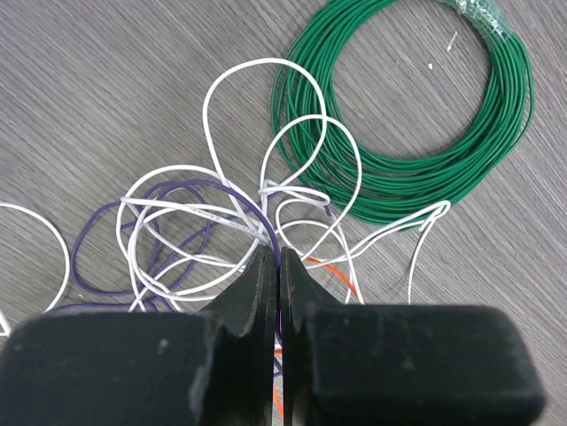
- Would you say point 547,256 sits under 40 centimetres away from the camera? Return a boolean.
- True
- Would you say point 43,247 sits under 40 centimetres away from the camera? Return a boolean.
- True
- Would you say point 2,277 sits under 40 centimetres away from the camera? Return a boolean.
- True
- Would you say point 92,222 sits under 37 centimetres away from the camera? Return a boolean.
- True
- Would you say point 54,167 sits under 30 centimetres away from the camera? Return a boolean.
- True
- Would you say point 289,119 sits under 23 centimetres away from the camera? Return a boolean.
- True
